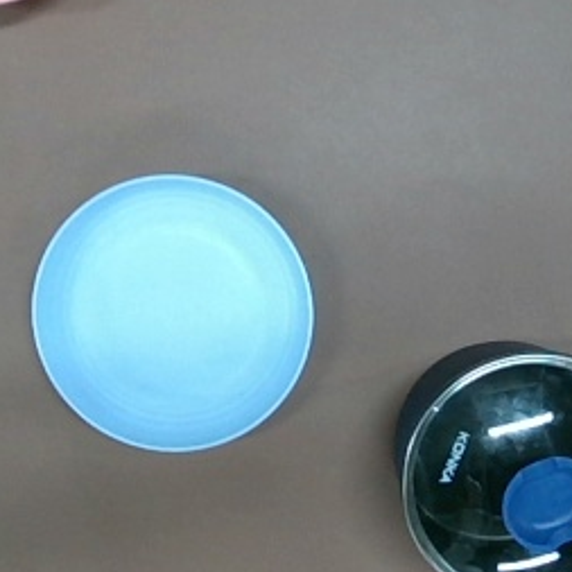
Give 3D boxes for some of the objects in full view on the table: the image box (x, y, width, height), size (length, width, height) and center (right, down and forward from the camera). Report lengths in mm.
light blue plate: [32, 174, 282, 278]; [194, 193, 23]; [-80, 21, 633] mm

